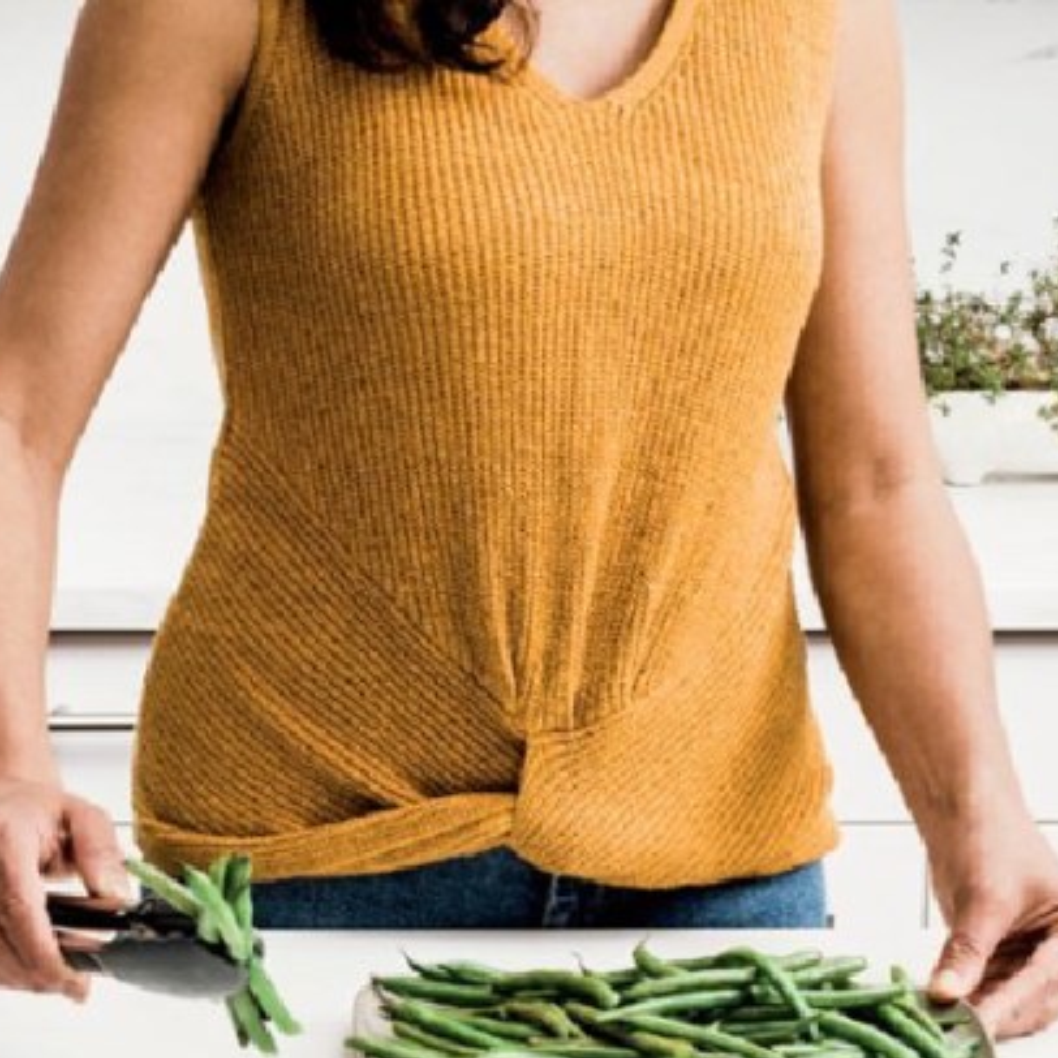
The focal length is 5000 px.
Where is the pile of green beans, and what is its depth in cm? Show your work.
Position in the image: (673, 1025)
Edge pixels: (353, 1035), (975, 1035)
Span in the image = 975 - 353 = 622 px
Actual span ≈ 26.6 cm
Distance = focal length · actual span / span in the image = 5000 · 26.6 / 622 = 213.8 cm
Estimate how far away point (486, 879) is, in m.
2.472
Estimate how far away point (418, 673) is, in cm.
247.3
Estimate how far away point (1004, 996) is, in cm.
222.7
